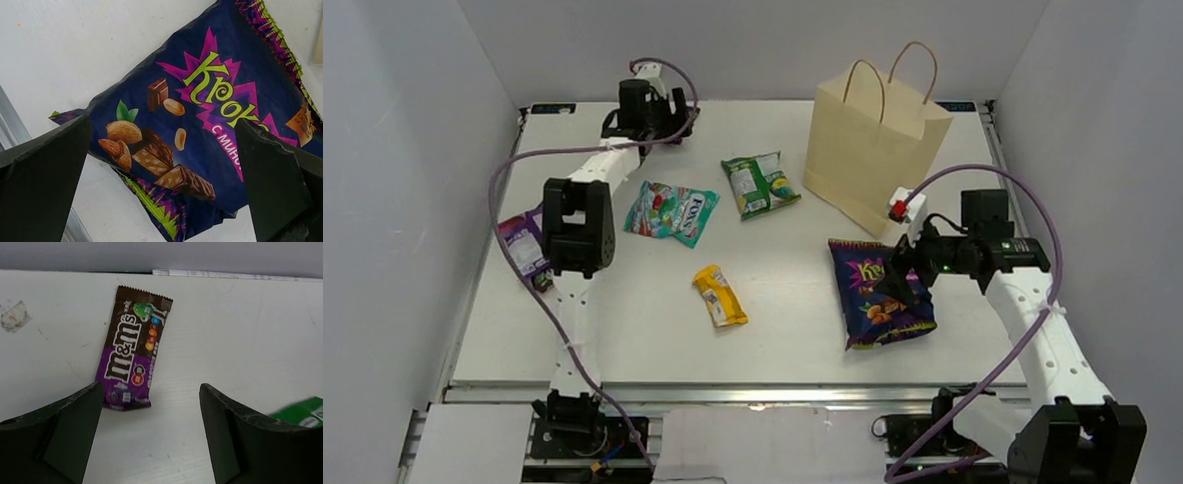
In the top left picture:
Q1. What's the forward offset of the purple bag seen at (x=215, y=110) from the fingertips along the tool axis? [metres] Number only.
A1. 0.047

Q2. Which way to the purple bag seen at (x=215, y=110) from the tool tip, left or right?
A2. right

